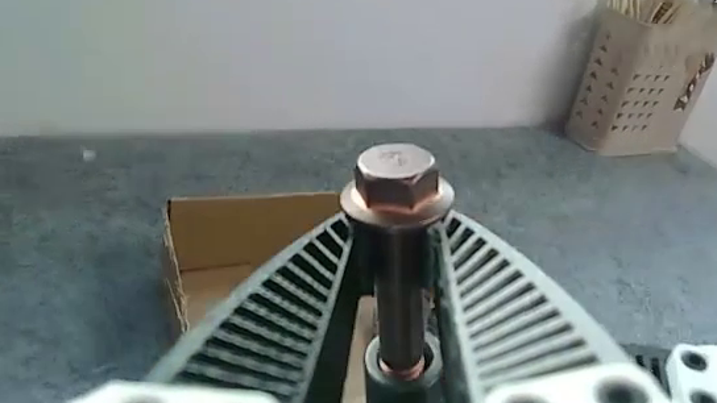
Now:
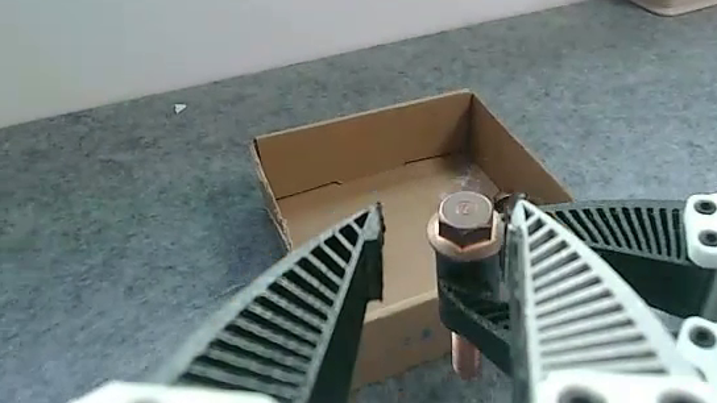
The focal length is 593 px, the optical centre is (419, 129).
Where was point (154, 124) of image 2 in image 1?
[54, 166]
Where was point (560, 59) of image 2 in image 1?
[499, 178]
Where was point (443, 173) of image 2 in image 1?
hidden
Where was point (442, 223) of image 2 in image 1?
moved
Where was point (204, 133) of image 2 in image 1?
[110, 186]
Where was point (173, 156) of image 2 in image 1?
[67, 204]
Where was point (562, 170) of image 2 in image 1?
hidden
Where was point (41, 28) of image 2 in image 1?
out of view
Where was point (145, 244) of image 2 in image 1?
[8, 299]
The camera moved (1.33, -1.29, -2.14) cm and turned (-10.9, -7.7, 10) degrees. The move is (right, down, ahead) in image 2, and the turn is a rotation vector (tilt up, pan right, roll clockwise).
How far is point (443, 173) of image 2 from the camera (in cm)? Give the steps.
Match in image 1: hidden, so can't triangulate
Depth ≈ 41.0 cm
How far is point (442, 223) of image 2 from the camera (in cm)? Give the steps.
Match in image 1: it moved, so can't triangulate
Depth ≈ 15.0 cm
